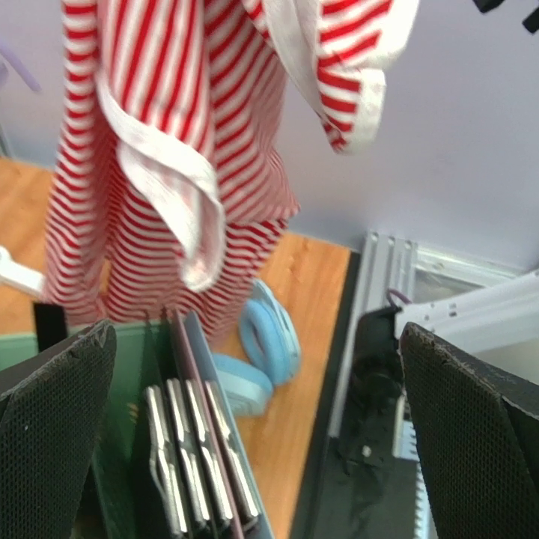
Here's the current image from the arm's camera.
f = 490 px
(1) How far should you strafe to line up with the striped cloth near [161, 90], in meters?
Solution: 0.047 m to the left
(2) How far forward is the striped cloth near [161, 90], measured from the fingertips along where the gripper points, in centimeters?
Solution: 13.3 cm
